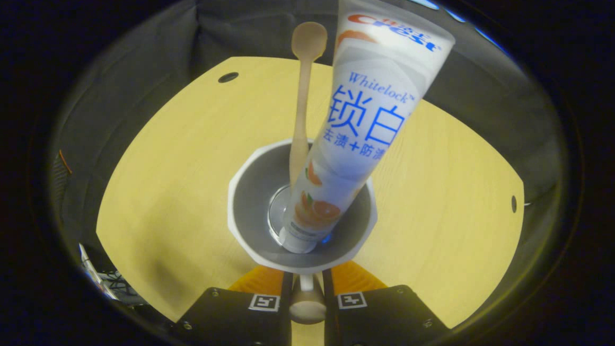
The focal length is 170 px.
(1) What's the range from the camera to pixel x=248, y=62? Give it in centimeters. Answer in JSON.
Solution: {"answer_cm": 36.6}
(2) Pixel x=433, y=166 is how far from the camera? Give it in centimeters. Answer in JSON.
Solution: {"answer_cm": 22.6}
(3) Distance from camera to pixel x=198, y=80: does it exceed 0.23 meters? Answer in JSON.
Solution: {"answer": true}
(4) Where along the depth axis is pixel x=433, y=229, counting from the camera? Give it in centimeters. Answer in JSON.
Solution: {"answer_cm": 18.5}
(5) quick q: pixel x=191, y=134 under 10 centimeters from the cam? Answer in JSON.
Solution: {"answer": false}
